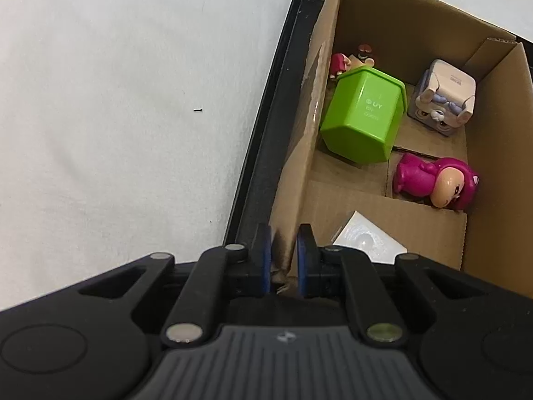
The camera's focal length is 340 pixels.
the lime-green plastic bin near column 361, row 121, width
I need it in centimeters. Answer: 4.9 centimeters
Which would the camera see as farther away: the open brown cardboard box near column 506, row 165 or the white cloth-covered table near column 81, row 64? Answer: The white cloth-covered table
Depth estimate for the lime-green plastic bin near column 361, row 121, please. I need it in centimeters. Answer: 21.3 centimeters
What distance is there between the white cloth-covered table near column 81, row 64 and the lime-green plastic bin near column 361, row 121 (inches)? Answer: 10.3 inches
